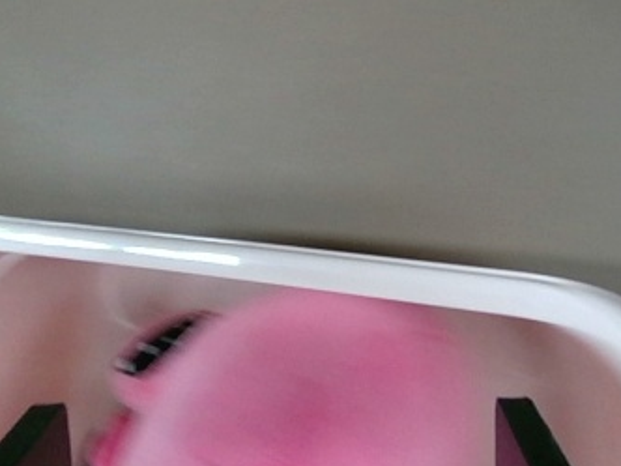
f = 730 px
### How far is the pink toy located at 287,451 from the end of the gripper fingers, in meters? Return JSON.
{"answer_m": 0.092}

